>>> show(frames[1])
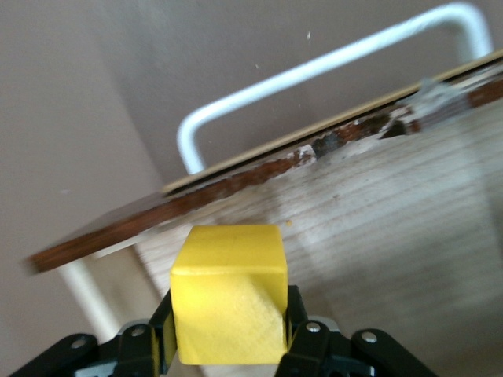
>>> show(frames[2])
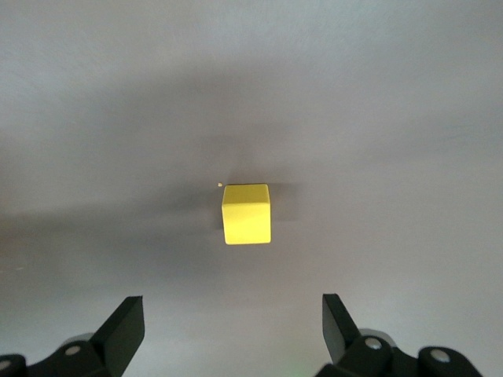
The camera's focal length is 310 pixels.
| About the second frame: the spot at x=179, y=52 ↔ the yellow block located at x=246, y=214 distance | 6.7 inches |
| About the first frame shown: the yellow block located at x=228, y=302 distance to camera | 5.0 inches |
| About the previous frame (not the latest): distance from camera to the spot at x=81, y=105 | 11.3 inches |
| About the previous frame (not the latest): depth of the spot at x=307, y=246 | 8.3 inches |
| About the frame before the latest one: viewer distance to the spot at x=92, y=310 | 6.4 inches |
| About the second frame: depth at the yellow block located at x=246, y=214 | 12.2 inches |
